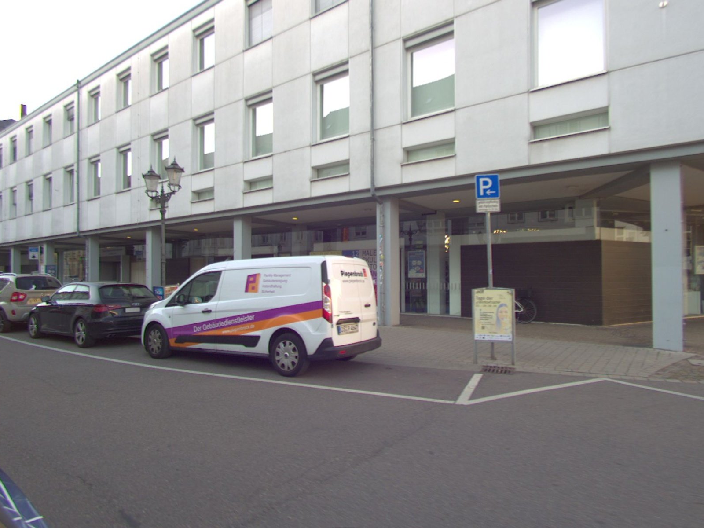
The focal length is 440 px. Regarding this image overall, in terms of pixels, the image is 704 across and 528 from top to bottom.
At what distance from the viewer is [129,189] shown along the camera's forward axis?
20593mm

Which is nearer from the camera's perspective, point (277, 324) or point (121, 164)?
point (277, 324)

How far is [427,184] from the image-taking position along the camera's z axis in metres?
11.0

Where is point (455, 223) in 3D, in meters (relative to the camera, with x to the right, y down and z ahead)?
(4.22, -1.58, 17.92)

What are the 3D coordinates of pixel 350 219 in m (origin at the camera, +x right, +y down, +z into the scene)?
(-0.08, -1.61, 16.39)

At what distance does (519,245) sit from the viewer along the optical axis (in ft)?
41.0

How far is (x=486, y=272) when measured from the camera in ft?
43.1

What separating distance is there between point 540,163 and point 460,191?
2309 mm

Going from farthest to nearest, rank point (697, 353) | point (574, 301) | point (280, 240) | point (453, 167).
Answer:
1. point (280, 240)
2. point (574, 301)
3. point (453, 167)
4. point (697, 353)

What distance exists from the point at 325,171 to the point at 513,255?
6.05 m

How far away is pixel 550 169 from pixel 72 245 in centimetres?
2964

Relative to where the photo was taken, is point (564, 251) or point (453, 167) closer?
point (453, 167)

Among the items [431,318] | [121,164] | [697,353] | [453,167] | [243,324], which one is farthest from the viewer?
[121,164]

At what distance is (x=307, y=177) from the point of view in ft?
43.7

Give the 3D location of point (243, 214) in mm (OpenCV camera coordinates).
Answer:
(-3822, -1684, 15438)

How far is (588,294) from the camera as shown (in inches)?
453

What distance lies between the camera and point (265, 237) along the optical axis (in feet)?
77.0

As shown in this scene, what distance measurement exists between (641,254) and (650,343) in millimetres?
4234

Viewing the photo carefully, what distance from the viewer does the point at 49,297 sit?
10.5 meters

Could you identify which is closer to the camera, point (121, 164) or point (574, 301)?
point (574, 301)

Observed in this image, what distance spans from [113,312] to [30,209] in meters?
25.7

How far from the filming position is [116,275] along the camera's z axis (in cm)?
2977

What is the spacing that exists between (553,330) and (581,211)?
11.1 ft
